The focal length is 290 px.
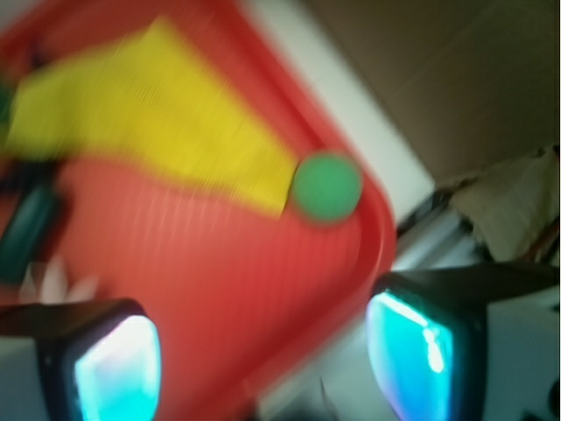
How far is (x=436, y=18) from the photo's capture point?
0.458ft

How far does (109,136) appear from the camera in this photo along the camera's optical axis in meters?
0.202

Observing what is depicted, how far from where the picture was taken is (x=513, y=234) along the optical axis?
7.33 inches

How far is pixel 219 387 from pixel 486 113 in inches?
9.03

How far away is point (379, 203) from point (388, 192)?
30mm

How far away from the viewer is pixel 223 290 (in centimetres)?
20.2

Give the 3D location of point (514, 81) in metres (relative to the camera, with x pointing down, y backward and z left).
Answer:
(-0.063, -0.124, -0.118)

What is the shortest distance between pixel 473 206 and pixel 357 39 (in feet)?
0.457

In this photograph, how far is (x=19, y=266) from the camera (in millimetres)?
177

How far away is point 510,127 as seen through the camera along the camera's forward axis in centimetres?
13.9

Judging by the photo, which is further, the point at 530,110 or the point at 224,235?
the point at 224,235

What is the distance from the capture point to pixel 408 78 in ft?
0.585

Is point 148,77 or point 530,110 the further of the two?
point 148,77

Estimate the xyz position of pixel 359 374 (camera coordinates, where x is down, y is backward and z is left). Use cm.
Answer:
(11.0, -19.4, -6.5)

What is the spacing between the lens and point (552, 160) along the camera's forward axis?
0.628 feet

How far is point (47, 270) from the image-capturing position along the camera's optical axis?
18.9 cm

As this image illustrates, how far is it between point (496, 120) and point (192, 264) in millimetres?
203

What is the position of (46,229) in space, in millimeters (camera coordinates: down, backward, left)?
(10, -185, 147)

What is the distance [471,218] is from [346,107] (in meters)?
0.117

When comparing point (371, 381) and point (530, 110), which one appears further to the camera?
point (371, 381)

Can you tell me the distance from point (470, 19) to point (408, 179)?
0.109 metres
